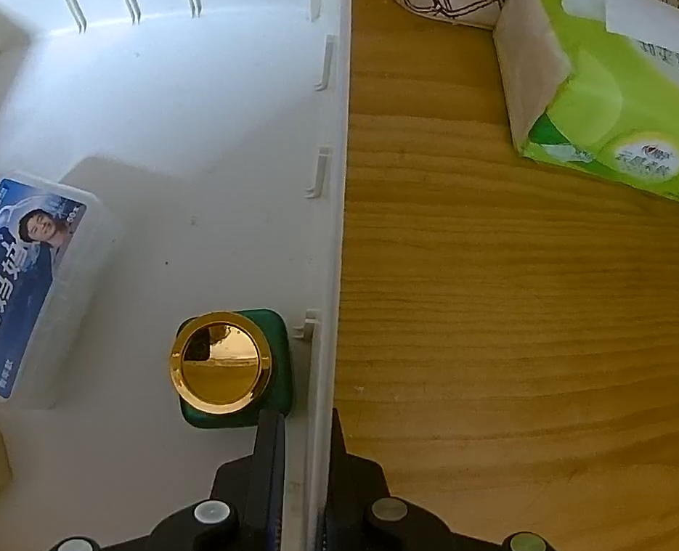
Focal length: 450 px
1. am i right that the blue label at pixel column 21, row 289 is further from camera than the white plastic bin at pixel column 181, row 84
No
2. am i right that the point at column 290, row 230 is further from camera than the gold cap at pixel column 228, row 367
Yes
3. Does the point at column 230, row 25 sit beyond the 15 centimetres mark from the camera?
Yes
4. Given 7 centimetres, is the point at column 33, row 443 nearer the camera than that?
No
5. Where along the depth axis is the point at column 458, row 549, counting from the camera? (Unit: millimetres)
69 millimetres
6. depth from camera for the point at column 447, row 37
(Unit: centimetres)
23 centimetres
